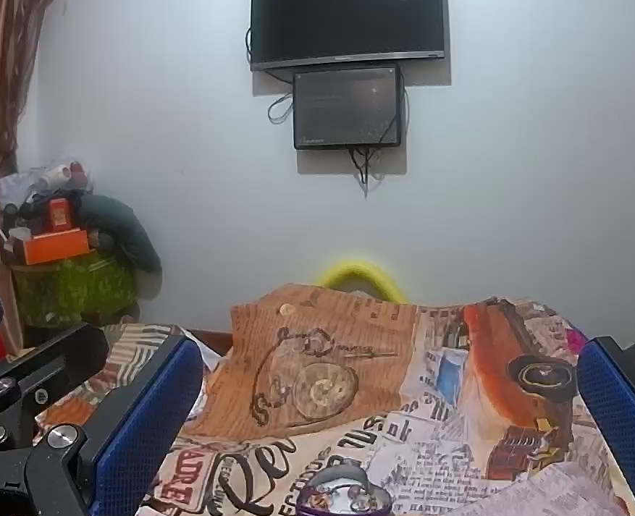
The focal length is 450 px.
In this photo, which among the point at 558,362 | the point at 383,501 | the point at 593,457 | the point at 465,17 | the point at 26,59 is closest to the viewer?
the point at 383,501

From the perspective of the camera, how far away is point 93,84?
6.157 feet

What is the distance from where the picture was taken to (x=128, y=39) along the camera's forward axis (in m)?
1.779

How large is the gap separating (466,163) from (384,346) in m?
0.931

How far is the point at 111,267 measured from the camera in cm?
182.5

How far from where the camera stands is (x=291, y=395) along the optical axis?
828 millimetres

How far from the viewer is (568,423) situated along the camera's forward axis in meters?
0.658

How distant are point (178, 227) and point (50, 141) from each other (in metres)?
0.944

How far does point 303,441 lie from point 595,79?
156.2 centimetres

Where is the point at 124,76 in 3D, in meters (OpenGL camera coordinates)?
(-0.927, 0.807, -1.823)

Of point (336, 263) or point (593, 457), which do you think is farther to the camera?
point (336, 263)

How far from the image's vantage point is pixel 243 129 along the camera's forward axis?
173.1 cm

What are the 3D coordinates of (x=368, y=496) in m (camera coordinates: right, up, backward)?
(0.048, -0.269, -0.451)

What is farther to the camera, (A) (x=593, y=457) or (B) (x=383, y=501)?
(A) (x=593, y=457)

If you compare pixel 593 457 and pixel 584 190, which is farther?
pixel 584 190

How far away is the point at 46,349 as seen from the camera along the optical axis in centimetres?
12.8

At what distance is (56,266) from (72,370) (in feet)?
5.673

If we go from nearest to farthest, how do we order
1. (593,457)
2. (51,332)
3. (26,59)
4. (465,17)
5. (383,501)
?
1. (383,501)
2. (593,457)
3. (465,17)
4. (51,332)
5. (26,59)

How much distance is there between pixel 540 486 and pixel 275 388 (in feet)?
1.724

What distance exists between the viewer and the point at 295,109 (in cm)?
158.1

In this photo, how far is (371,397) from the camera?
767mm

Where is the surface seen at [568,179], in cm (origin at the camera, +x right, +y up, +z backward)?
(91.9, 27.9, -144.9)

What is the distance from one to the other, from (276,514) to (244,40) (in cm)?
168.0
